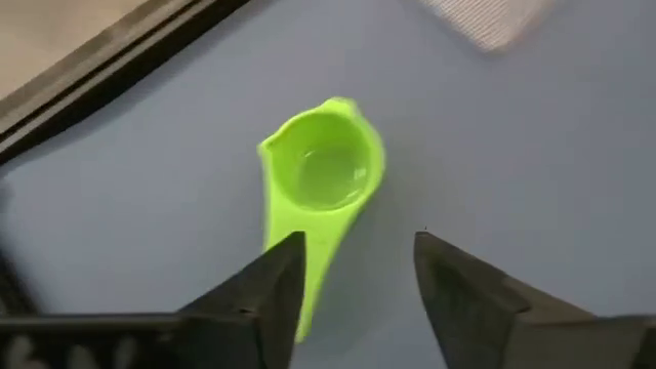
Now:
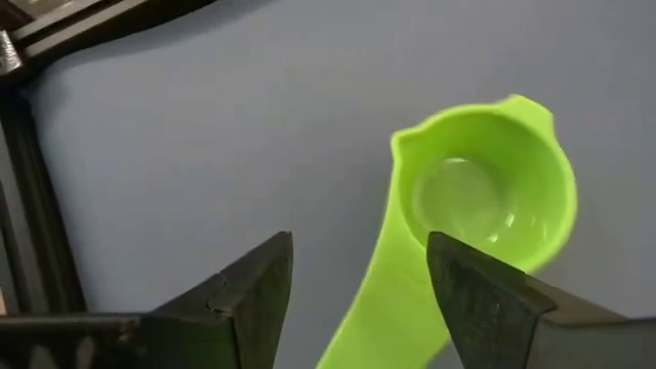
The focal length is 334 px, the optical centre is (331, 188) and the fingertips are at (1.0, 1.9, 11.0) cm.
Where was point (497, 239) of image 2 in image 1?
[356, 191]
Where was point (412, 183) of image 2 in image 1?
[288, 172]
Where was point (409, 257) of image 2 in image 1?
[294, 213]
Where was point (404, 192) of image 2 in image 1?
[281, 177]
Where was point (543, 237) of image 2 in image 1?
[370, 179]
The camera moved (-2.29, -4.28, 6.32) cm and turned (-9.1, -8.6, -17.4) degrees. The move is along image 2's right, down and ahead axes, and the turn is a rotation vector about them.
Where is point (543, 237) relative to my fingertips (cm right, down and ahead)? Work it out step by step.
In image 1: (370, 179)
Lens distortion: small
With the camera's turn undone = (370, 179) rotated by (9.1, 8.6, 17.4) degrees = (432, 145)
Disparity in x = 432 - 543 = -111 px
Pixels from centre = 432 - 331 = 101 px
Depth = (focal length × move right - pixels from centre × move ahead) / disparity = (334 × (-2.29) - 101 × 6.32) / (-111) = (-764.86 - 638.32) / (-111) = -1403.18 / (-111) = 12.6 cm
Right of the camera = (x - centre x) × depth / focal length = (543 - 331) × 12.6 / 334 = 8.0 cm
Down from the camera = (y - centre y) × depth / focal length = (237 - 188) × 12.6 / 334 = 1.8 cm
From the fingertips = (right, down, depth) - fingertips = (8.0, 1.8, 12.6) - (1.0, 1.9, 11.0) = (7.0, -0.1, 1.6) cm
Is that point where the fingertips would close? no
